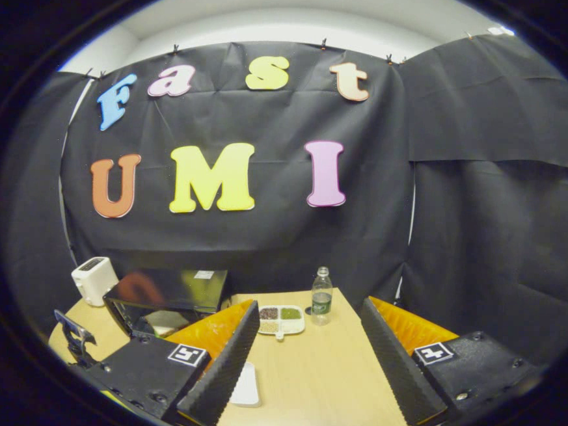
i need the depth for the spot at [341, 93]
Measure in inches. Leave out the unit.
31.9
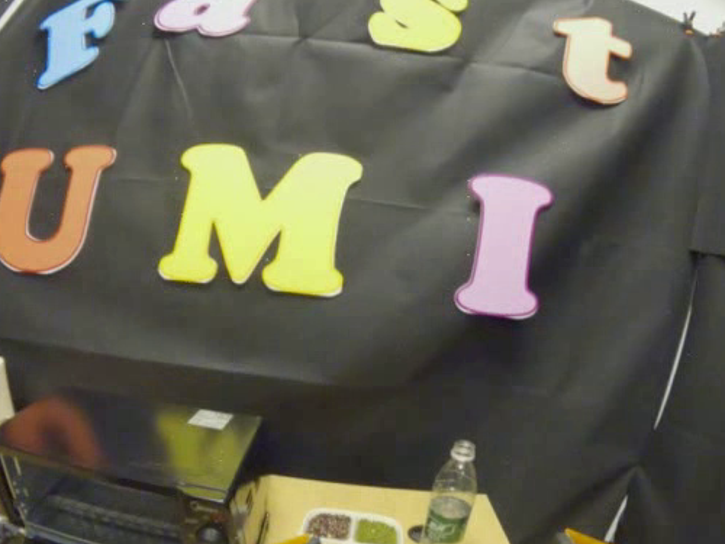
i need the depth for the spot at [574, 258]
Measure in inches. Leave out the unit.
34.0
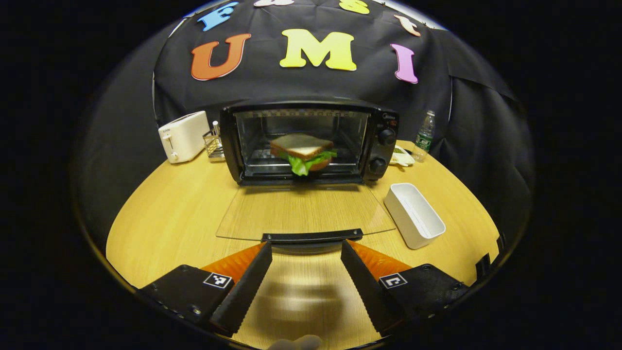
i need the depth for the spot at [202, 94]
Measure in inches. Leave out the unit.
17.6
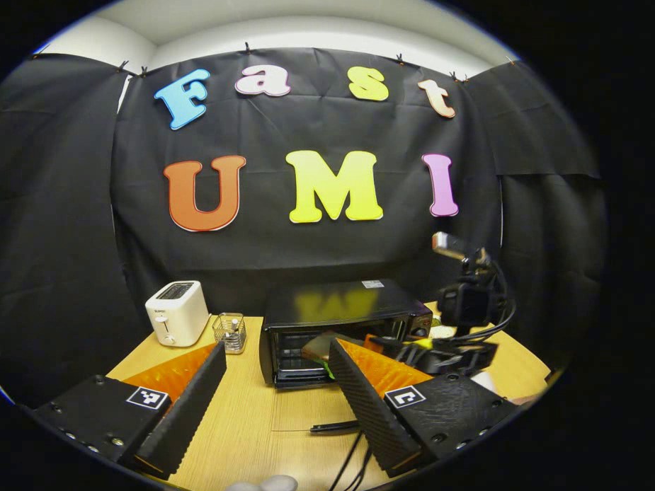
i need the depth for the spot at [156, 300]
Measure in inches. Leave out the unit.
16.7
